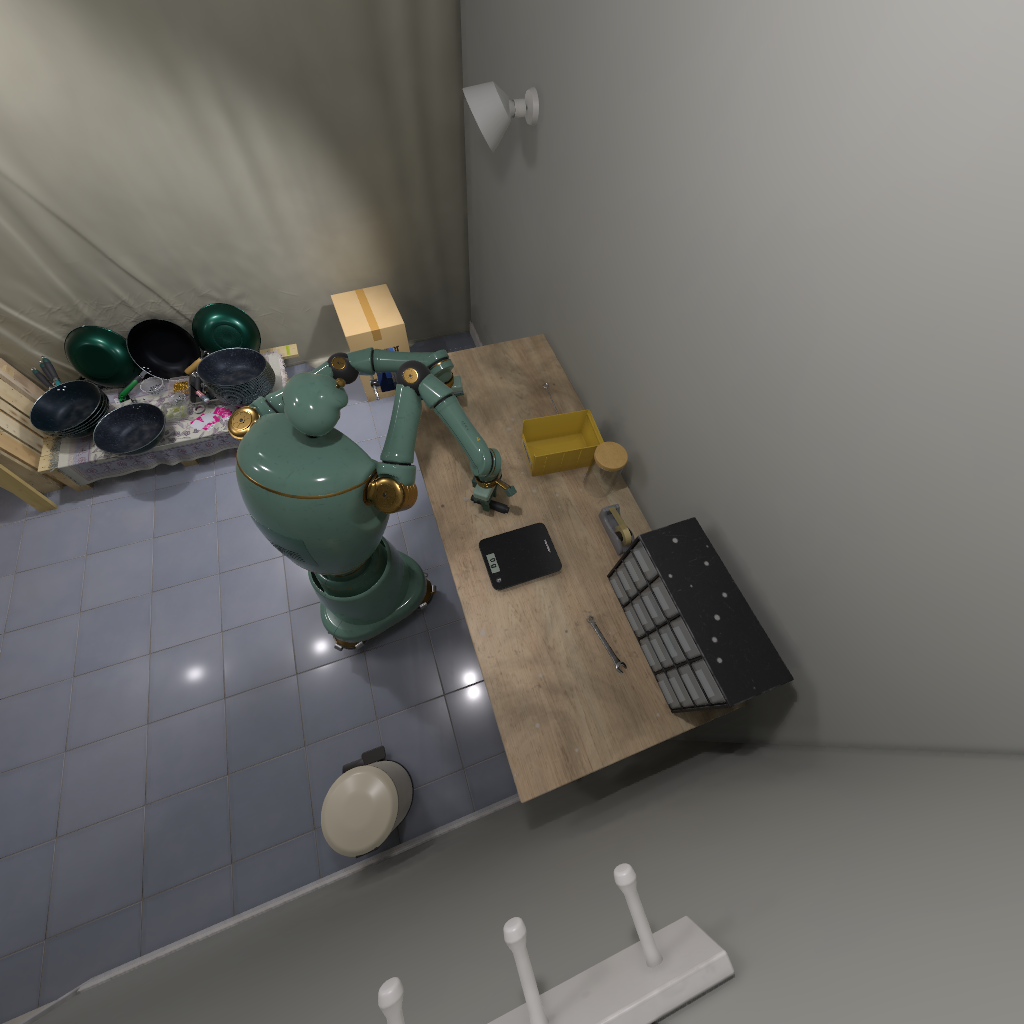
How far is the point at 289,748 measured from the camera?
1.768m

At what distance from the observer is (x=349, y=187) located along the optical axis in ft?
6.686

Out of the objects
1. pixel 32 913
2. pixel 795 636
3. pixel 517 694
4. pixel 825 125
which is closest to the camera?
pixel 825 125

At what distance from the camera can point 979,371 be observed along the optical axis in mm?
510

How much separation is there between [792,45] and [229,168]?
2205 millimetres

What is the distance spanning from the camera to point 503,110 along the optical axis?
1.270 m

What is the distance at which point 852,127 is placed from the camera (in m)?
0.564

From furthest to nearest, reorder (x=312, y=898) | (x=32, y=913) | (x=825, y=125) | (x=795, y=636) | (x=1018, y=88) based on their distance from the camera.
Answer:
1. (x=32, y=913)
2. (x=312, y=898)
3. (x=795, y=636)
4. (x=825, y=125)
5. (x=1018, y=88)

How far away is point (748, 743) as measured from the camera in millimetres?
1173

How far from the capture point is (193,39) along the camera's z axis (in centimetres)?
150.7

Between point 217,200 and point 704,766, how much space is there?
9.562 ft

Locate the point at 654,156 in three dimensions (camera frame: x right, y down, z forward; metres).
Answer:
(0.310, -0.773, 0.911)

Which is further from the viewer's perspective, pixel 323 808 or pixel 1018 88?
pixel 323 808

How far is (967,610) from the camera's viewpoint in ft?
1.937

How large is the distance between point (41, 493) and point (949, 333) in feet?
11.528

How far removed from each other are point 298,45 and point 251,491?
5.989ft

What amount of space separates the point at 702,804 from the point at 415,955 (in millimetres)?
588

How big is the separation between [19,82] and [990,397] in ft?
9.295

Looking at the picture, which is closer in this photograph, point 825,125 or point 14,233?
point 825,125

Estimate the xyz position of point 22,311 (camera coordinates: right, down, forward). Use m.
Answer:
(-2.354, -0.964, 2.015)

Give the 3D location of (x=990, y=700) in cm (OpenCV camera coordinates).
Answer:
(67.8, 26.7, 59.4)

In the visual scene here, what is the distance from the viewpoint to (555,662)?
1146mm

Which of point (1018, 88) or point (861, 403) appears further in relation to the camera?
point (861, 403)
